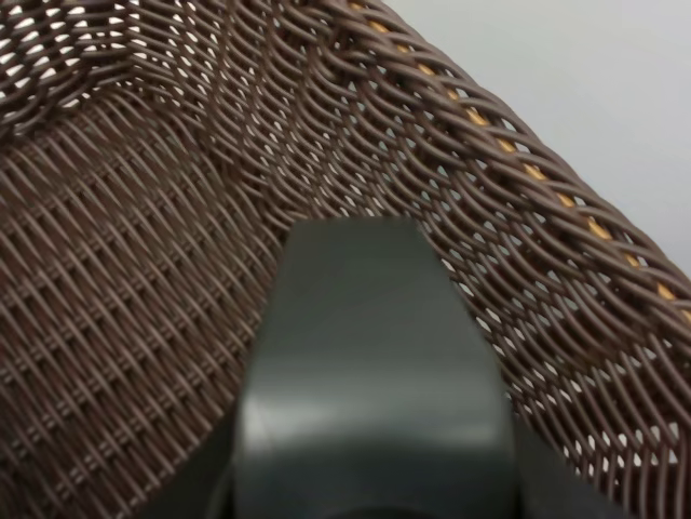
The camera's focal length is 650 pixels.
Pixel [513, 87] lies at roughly 0.353 meters from the camera.
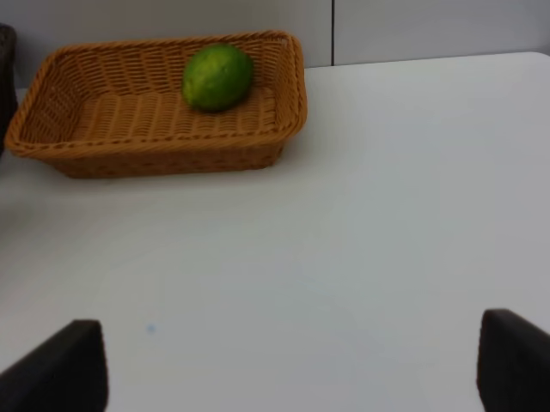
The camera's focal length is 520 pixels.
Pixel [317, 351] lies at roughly 0.398 meters from the camera.
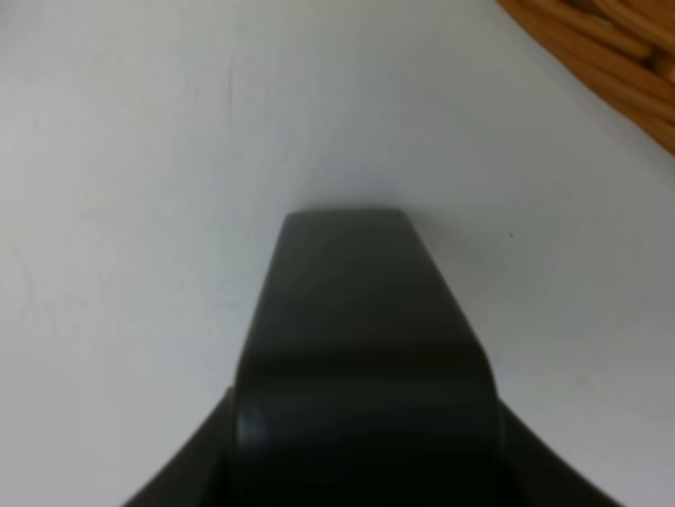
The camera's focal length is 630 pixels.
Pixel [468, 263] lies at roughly 0.199 meters from the camera.
